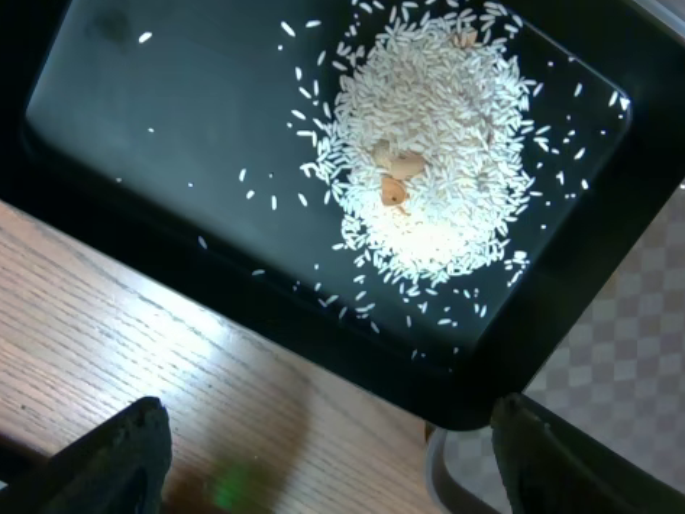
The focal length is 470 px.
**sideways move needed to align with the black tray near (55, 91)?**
4.8 inches to the left.

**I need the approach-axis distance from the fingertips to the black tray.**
5.9 inches.

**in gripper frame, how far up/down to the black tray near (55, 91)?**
1.8 inches up.

